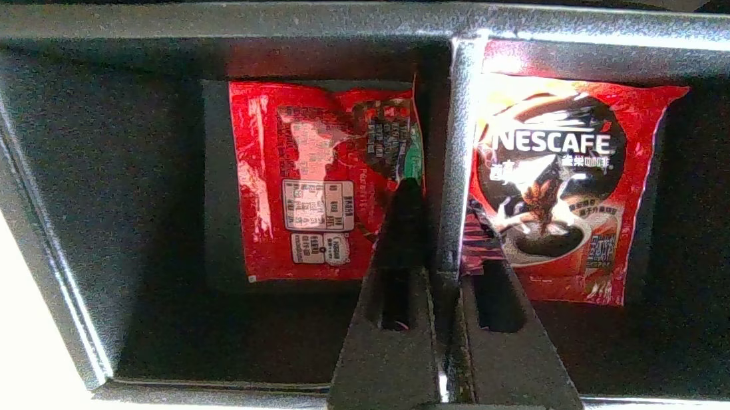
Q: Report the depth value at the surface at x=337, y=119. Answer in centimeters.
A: 17.3 centimeters
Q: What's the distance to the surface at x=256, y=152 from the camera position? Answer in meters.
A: 0.176 meters
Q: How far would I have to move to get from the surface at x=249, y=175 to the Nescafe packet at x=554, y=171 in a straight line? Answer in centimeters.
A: 12.2 centimeters
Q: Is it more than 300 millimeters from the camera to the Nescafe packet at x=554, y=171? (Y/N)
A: N
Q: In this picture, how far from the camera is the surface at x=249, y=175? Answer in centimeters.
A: 17.8 centimeters
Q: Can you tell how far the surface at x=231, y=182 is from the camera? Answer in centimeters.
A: 18.8 centimeters
